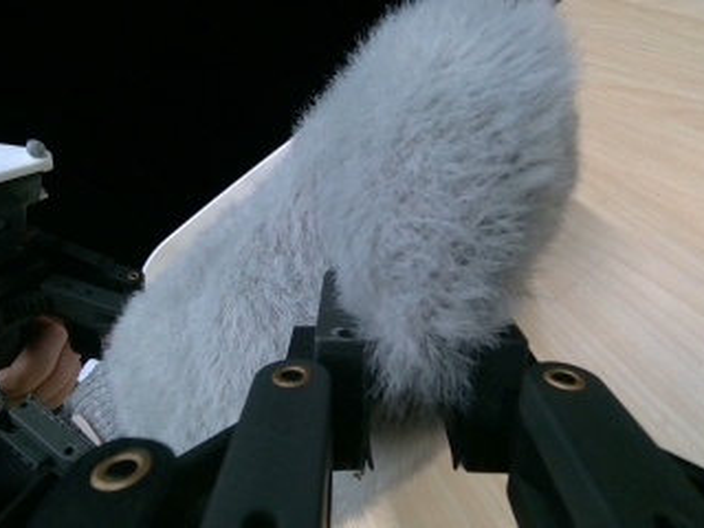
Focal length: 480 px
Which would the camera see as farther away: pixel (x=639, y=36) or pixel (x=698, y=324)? pixel (x=639, y=36)
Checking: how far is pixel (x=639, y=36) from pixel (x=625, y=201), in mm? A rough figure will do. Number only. 190
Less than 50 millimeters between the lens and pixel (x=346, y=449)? no
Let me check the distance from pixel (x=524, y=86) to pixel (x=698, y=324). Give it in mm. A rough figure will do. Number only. 275
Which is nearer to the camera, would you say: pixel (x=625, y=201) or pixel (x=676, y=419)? pixel (x=676, y=419)
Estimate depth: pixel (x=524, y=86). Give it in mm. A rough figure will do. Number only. 75
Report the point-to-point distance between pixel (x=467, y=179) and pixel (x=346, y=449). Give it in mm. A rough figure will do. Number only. 48
